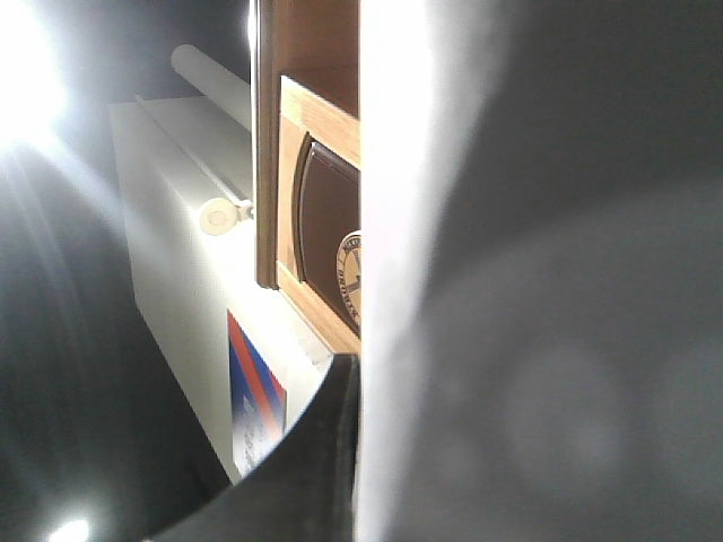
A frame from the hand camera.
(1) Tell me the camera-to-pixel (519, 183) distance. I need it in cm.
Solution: ~7.1 cm
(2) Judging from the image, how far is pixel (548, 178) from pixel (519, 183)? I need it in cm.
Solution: ~0.4 cm
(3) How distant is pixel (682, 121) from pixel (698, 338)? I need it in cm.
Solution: ~2.4 cm
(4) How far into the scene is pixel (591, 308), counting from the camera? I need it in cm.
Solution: ~6.4 cm
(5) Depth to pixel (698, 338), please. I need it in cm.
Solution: ~6.1 cm
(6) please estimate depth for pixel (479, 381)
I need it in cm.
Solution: ~7.4 cm
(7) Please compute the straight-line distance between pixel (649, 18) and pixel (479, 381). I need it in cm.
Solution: ~4.7 cm
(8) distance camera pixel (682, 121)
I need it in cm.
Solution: ~6.2 cm
